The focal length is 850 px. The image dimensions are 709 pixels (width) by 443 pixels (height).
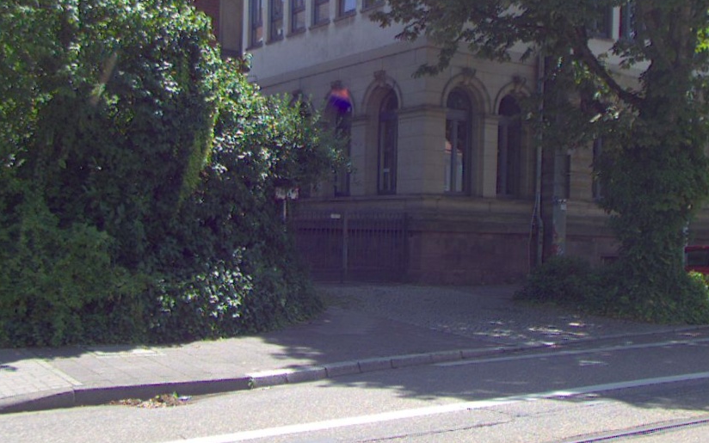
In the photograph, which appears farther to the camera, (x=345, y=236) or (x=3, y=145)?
(x=345, y=236)

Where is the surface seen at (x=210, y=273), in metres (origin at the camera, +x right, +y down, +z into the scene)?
(-2.12, 0.73, 12.24)

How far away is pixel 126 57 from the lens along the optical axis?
11.5 m

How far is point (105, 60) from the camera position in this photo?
11.4m

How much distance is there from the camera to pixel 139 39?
1192 cm

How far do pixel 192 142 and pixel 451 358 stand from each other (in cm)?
472

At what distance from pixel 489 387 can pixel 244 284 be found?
18.1ft

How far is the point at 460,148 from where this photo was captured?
80.8 feet

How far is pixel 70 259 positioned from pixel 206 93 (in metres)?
2.96

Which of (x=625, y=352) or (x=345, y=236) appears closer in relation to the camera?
(x=625, y=352)

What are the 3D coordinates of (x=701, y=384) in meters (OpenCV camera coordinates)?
(3.34, 1.52, 8.44)

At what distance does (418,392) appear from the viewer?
7.65 m

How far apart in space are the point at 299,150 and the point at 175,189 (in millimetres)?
2941

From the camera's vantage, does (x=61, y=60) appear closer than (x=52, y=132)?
Yes

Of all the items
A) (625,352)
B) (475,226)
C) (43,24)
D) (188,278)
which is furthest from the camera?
(475,226)

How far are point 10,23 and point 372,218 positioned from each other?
14606mm

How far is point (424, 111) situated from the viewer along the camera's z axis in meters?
23.1

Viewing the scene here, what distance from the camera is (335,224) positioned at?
1011 inches

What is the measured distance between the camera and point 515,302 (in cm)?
1692

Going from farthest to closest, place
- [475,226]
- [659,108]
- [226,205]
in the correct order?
[475,226] → [659,108] → [226,205]

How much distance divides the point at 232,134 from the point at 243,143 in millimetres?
204

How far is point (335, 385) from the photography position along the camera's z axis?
8.00 meters

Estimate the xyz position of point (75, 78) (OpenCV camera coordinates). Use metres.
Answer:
(-3.79, -1.86, 11.27)
